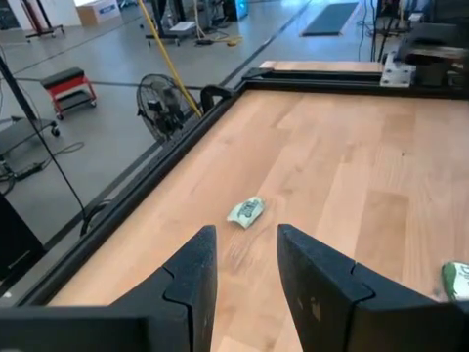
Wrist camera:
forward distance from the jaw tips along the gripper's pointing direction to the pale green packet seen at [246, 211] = 284 mm.
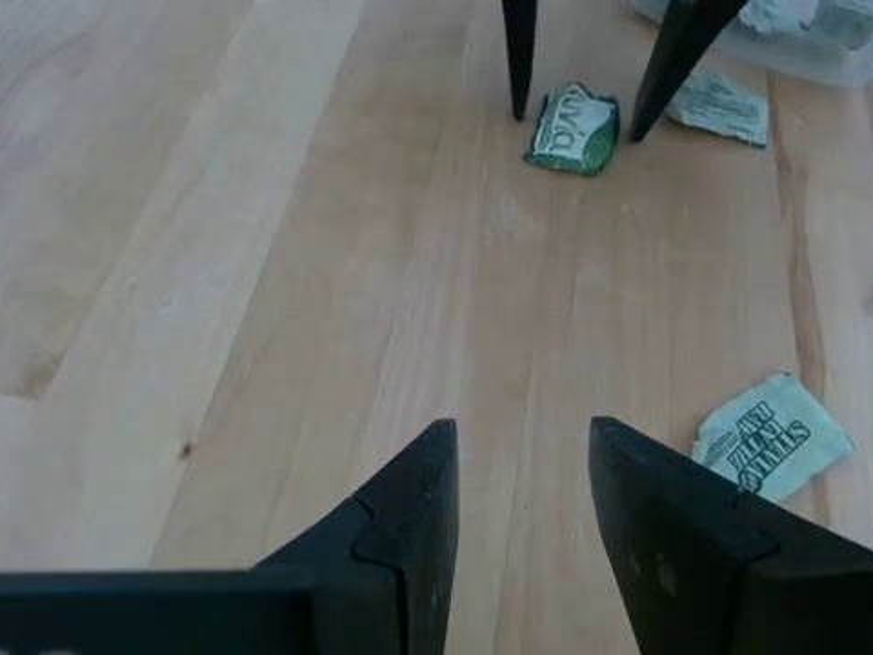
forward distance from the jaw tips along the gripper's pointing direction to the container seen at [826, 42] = 200 mm.
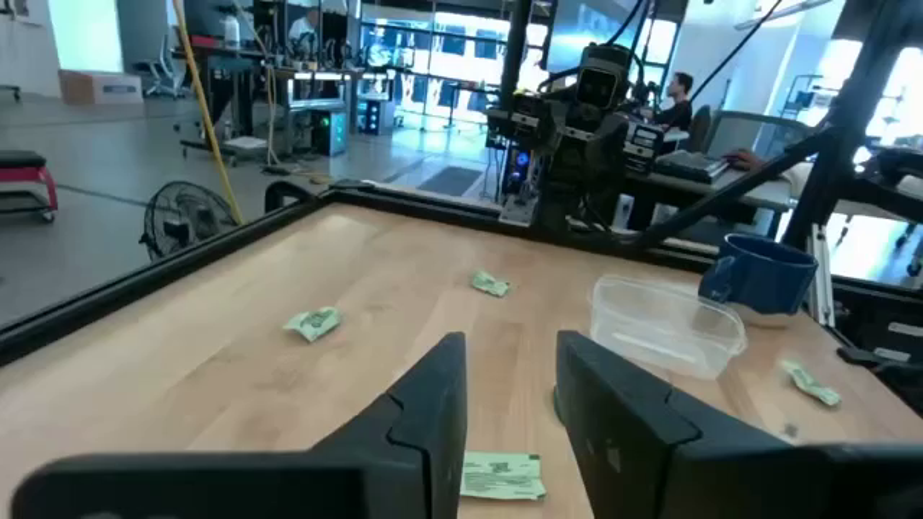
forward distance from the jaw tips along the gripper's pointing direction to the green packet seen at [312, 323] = 283 mm.
